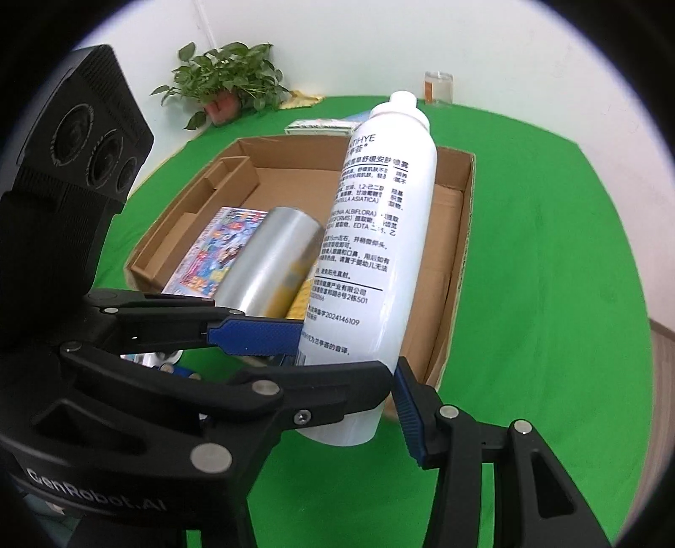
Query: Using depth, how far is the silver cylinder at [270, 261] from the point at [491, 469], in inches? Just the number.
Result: 11.3
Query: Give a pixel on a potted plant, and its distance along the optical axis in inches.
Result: [223, 84], 23.5 inches
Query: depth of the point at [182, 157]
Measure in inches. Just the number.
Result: 27.7
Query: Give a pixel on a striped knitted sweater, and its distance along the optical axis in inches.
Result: Striped knitted sweater not found
